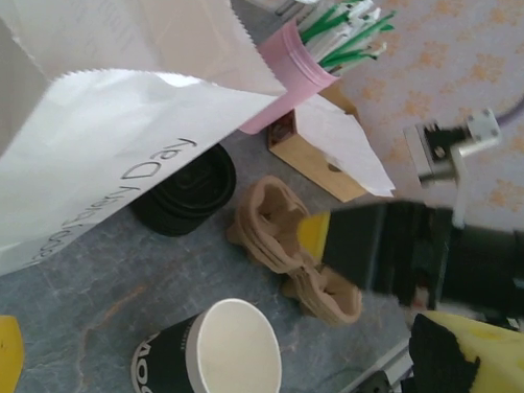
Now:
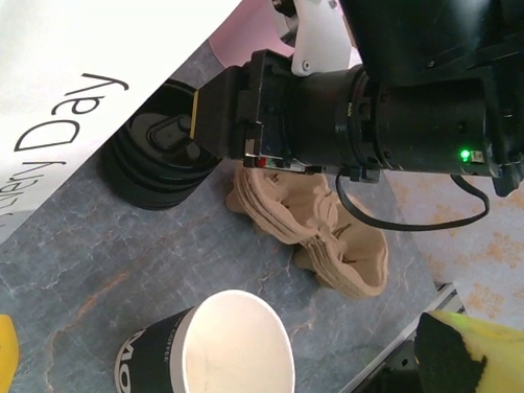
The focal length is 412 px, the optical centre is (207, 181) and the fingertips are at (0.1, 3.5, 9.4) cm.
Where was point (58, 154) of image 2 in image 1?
[141, 182]
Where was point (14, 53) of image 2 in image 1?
[155, 129]
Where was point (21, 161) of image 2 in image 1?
[119, 185]
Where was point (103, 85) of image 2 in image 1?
[184, 144]
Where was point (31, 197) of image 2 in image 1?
[102, 213]
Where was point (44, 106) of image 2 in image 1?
[149, 154]
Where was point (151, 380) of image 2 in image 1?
[169, 367]
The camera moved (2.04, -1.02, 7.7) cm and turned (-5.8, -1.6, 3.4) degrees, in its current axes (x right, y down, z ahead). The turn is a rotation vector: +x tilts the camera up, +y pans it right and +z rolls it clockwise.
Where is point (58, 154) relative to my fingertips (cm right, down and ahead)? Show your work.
Same point in image 1: (141, 182)
Lens distortion: small
Corrected for the turn = (141, 182) rotated by (5.8, 1.6, -3.4) degrees = (151, 144)
Shift in x = 151 - 58 = 93 px
Pixels from centre = 151 - 207 = -56 px
Depth = (focal length × move right - pixels from centre × move ahead) / shift = (412 × 2.04 - (-56) × 7.7) / 93 = (840.48 - (-431.2)) / 93 = 1271.68 / 93 = 13.7 cm
Right of the camera = (x - centre x) × depth / focal length = (58 - 207) × 13.7 / 412 = -5.0 cm
Down from the camera = (y - centre y) × depth / focal length = (154 - 181) × 13.7 / 412 = -0.9 cm
Offset = (right, down, depth) - fingertips = (-5.0, -0.9, 13.7) - (0.1, 3.5, 9.4) = (-5.1, -4.4, 4.3) cm
Between the fingers? no
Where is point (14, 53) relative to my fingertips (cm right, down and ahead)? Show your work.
Same point in image 1: (155, 129)
Lens distortion: small
Corrected for the turn = (155, 129) rotated by (5.8, 1.6, -3.4) degrees = (162, 89)
Shift in x = 162 - 14 = 148 px
Pixels from centre = 162 - 207 = -45 px
Depth = (focal length × move right - pixels from centre × move ahead) / shift = (412 × 2.04 - (-45) × 7.7) / 148 = (840.48 - (-346.5)) / 148 = 1186.98 / 148 = 8.0 cm
Right of the camera = (x - centre x) × depth / focal length = (14 - 207) × 8.0 / 412 = -3.7 cm
Down from the camera = (y - centre y) × depth / focal length = (53 - 181) × 8.0 / 412 = -2.5 cm
Offset = (right, down, depth) - fingertips = (-3.7, -2.5, 8.0) - (0.1, 3.5, 9.4) = (-3.8, -6.0, -1.4) cm
Between the fingers? no
